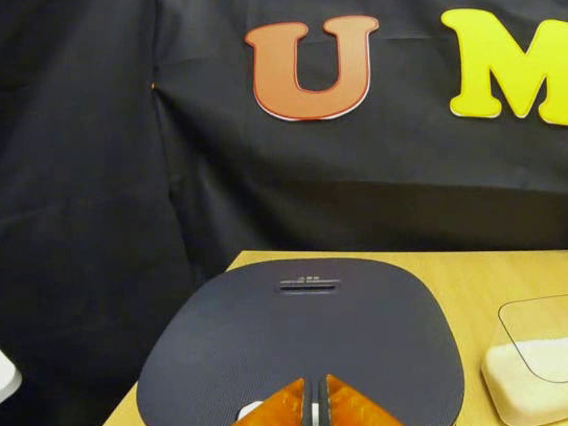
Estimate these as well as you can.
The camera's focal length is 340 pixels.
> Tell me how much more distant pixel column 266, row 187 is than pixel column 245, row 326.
approximately 585 mm
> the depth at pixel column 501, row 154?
approximately 576 mm
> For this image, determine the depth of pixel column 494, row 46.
approximately 502 mm
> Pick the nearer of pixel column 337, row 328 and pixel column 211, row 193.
pixel column 337, row 328
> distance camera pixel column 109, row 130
approximately 743 mm
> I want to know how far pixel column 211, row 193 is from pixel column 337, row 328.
approximately 716 mm
